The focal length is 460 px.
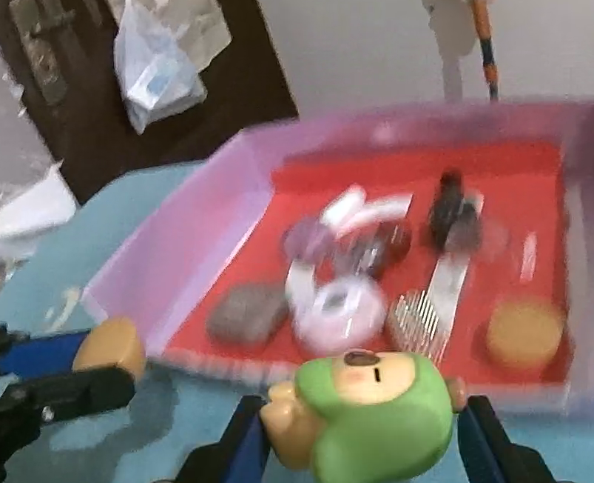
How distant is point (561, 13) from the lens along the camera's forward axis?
0.87 m

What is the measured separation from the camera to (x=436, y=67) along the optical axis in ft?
3.82

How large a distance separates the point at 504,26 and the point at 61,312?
1129 millimetres

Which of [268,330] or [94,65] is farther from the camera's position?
[94,65]

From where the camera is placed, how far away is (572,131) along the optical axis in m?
0.28

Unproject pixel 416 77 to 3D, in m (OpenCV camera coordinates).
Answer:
(0.328, -0.481, 1.221)

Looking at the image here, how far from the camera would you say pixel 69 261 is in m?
0.54

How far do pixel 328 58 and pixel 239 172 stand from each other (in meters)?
1.05

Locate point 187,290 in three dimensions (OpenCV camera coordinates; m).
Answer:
(-0.088, 0.038, 0.354)

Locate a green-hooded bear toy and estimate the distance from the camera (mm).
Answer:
[377,415], 94 mm

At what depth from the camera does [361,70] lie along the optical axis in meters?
1.30

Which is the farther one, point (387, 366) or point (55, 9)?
point (55, 9)

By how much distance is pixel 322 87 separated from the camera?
1.41 m

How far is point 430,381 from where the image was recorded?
100mm

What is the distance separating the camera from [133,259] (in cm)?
32.2

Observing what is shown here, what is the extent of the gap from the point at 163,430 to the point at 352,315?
140mm

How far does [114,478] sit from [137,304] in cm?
12.8

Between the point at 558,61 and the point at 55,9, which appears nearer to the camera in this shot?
the point at 55,9
